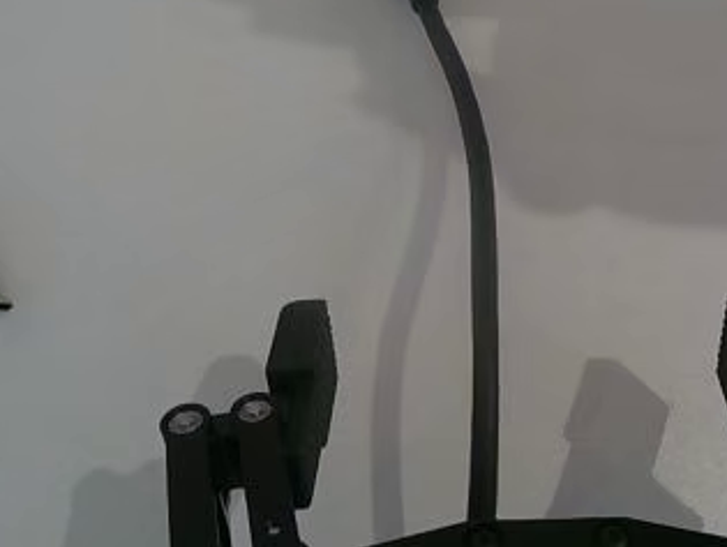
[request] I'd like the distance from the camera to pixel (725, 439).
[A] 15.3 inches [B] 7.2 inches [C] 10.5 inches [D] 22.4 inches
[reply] B
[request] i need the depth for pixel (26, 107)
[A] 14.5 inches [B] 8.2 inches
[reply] B
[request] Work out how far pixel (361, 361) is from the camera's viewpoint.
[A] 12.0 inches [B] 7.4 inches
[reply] B
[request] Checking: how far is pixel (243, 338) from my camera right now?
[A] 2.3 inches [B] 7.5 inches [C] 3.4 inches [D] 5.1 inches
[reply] B
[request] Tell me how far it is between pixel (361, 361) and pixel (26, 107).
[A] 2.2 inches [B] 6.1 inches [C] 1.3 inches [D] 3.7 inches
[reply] D
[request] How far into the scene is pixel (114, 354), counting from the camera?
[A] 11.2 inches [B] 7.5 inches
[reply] B
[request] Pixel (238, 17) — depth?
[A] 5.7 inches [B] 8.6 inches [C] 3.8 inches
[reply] B
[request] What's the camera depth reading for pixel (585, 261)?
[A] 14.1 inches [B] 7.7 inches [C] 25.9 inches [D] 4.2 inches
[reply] B
